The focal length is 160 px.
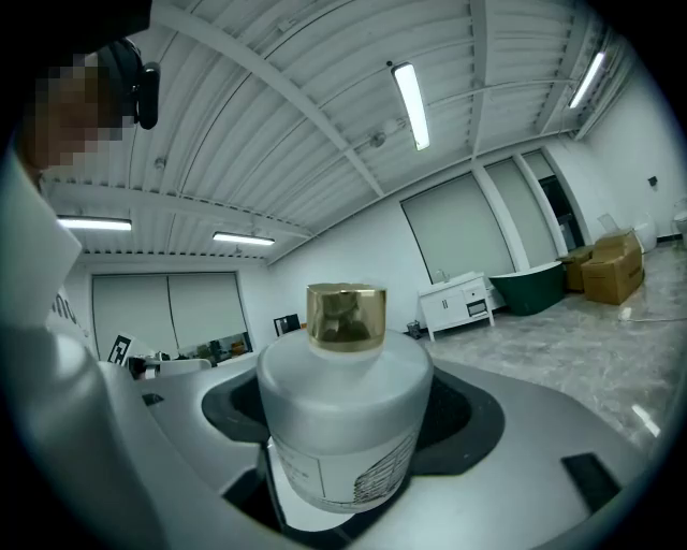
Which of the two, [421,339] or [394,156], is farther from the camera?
[421,339]

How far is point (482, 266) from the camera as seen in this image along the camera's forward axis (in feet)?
7.81

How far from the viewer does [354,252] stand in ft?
11.56

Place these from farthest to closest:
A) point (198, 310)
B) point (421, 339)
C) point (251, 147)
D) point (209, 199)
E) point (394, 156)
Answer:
point (198, 310), point (421, 339), point (394, 156), point (209, 199), point (251, 147)

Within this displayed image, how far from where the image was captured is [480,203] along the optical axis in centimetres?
233.9

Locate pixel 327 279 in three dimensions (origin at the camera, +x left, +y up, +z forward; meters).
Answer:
(0.427, -0.063, 3.882)

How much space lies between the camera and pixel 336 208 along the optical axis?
3.38m

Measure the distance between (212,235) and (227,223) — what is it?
548mm

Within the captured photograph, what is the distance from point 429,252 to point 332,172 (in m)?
2.21

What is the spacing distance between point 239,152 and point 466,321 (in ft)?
12.34

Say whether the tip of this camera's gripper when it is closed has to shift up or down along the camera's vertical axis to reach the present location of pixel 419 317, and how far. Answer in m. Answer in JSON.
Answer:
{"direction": "down", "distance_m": 0.707}

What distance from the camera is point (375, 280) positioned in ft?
10.85

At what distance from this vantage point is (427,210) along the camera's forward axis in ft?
9.26

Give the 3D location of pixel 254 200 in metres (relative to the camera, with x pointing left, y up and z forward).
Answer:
(1.480, 1.256, 2.305)

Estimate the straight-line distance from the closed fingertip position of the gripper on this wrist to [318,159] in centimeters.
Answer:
253.5

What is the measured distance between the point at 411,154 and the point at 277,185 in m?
2.23

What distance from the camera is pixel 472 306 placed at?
78.85 inches

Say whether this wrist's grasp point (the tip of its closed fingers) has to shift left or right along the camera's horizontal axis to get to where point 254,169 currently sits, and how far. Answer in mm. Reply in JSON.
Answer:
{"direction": "left", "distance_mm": 1184}

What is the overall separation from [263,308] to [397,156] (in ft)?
15.88

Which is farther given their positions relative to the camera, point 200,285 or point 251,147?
point 200,285

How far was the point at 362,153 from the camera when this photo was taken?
2.02m

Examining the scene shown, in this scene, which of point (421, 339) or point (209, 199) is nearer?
point (209, 199)

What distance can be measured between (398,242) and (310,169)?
2044mm

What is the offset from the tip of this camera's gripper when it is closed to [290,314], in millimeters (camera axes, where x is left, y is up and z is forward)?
(1606, -1027, 4432)

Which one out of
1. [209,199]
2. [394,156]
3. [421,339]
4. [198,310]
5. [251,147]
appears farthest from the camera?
[198,310]

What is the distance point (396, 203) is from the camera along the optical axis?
3078 mm

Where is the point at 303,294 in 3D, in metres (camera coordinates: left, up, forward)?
(1.142, -0.476, 4.277)
